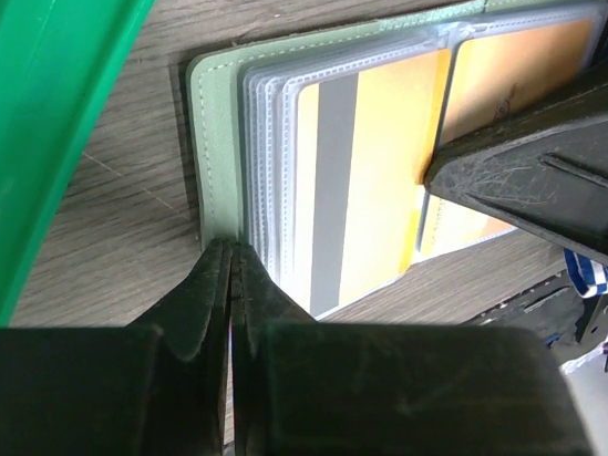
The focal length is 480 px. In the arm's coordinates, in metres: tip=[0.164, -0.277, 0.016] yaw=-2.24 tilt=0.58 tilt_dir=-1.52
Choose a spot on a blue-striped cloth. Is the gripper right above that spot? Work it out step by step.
Blue-striped cloth: at (599, 279)
Where the gripper would land: (228, 250)
Error right in the image ≈ 0.191 m
Error up in the image ≈ -0.063 m
Image right, in the arm's axes = (cos(yaw), sin(yaw)) = (cos(-2.24), sin(-2.24)) = (-0.620, -0.784)
Image up, in the arm's axes = (-sin(yaw), cos(yaw)) = (0.784, -0.620)
Move = error right × image right + error up × image up = 0.191 × (-0.620, -0.784) + (-0.063) × (0.784, -0.620) = (-0.168, -0.111) m
Target = tip + move = (0.164, -0.277) + (-0.168, -0.111) = (-0.004, -0.388) m
Length of the move = √((-0.168)² + (-0.111)²) = 0.201 m
Lined up (within 0.02 m)? 0.201 ≥ 0.02, so no
